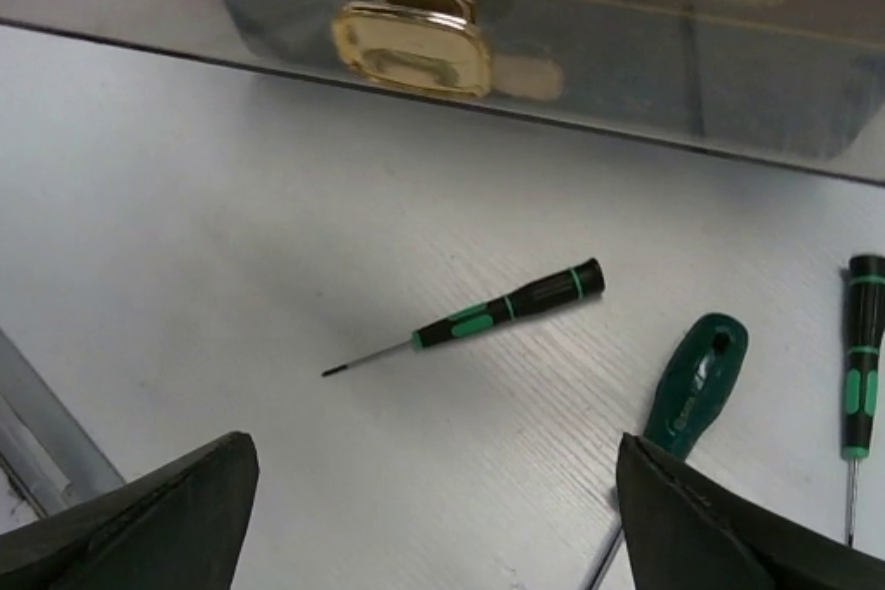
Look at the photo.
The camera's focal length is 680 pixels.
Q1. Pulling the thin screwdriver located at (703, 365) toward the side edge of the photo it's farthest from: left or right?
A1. left

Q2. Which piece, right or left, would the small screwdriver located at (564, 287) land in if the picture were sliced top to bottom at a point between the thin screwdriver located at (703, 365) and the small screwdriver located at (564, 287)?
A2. left

